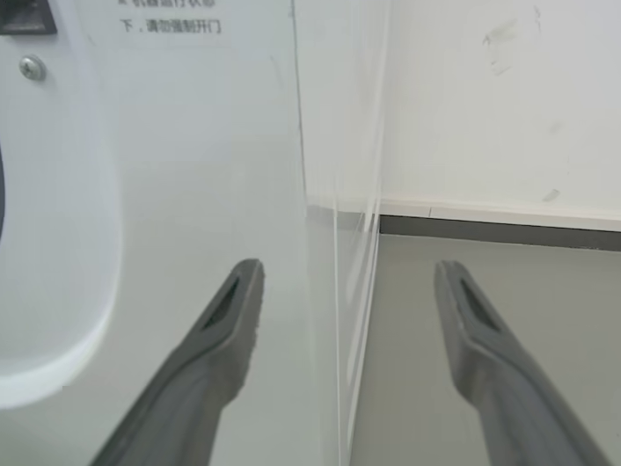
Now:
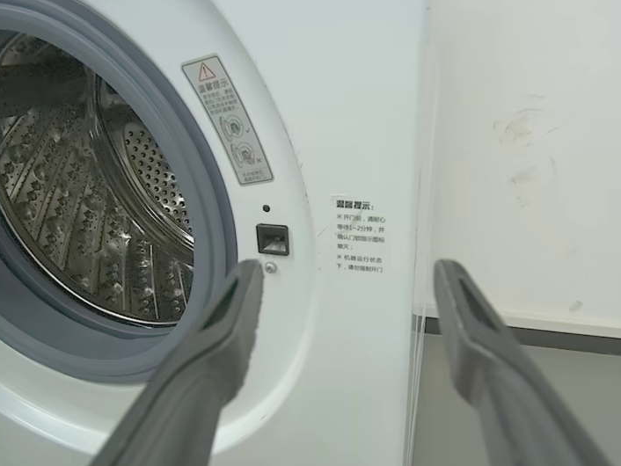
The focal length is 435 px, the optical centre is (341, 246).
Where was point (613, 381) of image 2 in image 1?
[587, 277]
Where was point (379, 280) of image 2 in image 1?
[218, 45]
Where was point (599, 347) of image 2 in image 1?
[573, 241]
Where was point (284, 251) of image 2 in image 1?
[45, 25]
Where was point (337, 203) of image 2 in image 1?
out of view
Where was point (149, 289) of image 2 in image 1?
hidden
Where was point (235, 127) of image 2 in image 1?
out of view
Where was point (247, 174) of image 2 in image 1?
out of view
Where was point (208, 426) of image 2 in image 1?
on the gripper
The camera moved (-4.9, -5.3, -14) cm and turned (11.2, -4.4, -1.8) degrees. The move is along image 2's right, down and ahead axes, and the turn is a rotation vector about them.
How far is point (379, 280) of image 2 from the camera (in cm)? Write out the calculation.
In image 1: (218, 45)
Lens distortion: small
With the camera's turn undone = (218, 45) rotated by (-11.2, 4.4, 1.8) degrees = (265, 140)
Disparity in y = 140 - 280 = -140 px
Pixels from centre = 140 - 246 = -106 px
Depth = (focal length · move down - pixels from centre · move ahead) / disparity = (435 · (-5.3) - (-106) · (-14)) / (-140) = (-2305.5 - 1484) / (-140) = -3789.5 / (-140) = 27.1 cm
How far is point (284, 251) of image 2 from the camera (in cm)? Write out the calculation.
In image 1: (45, 25)
Lens distortion: too large to triangulate
Depth by eye ≈ 30.6 cm
